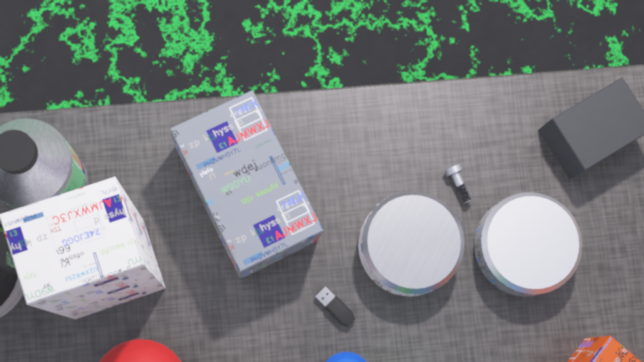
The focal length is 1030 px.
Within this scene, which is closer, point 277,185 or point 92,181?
point 277,185

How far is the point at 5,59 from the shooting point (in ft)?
5.273

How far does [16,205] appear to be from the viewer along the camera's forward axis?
2.500 ft

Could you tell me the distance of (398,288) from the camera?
2.730ft

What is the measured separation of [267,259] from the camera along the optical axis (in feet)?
2.646

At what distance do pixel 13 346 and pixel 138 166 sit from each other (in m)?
0.178

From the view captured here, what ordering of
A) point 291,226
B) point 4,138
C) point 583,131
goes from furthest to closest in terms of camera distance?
1. point 583,131
2. point 291,226
3. point 4,138

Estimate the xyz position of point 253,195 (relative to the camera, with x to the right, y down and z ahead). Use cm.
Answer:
(-5.4, 1.1, 80.3)

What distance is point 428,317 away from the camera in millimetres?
863

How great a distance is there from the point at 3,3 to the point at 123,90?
23.8 centimetres

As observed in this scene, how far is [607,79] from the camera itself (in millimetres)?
914

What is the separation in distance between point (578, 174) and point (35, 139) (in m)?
0.458

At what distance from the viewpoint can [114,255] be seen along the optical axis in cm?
65.9

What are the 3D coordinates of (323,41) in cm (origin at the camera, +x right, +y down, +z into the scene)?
(0.3, -22.5, 165.3)

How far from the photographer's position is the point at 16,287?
0.808 meters

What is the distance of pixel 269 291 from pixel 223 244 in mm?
55

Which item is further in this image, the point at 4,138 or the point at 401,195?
the point at 401,195
